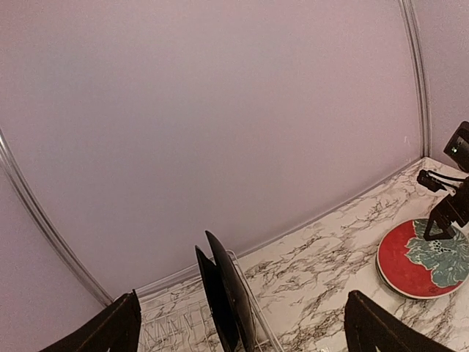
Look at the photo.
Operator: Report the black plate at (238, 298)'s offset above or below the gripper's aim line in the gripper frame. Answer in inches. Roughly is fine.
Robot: 7 in down
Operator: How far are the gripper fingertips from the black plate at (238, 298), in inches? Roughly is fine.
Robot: roughly 9 in
